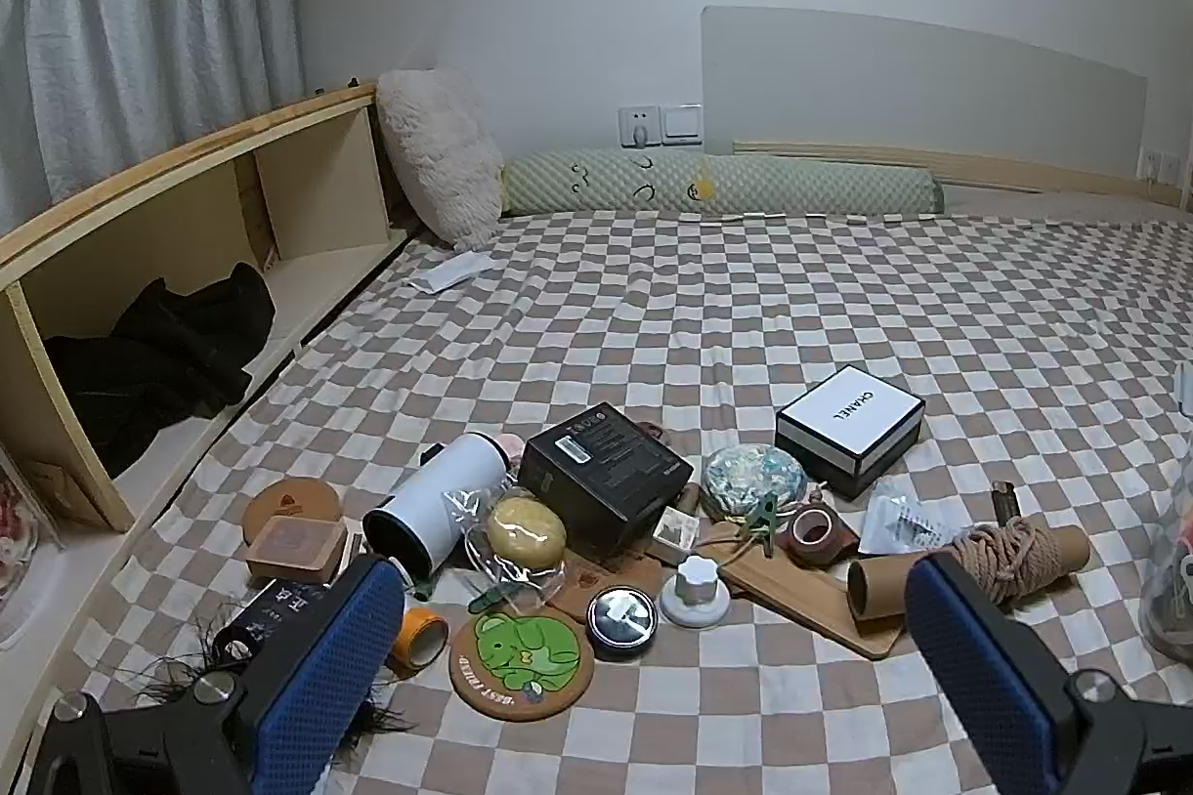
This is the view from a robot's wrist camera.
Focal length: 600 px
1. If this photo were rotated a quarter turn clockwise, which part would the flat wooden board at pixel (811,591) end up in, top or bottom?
bottom
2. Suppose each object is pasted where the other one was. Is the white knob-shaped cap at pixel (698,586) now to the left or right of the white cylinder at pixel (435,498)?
left
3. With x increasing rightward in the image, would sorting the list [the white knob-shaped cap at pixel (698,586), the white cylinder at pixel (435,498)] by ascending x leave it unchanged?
no
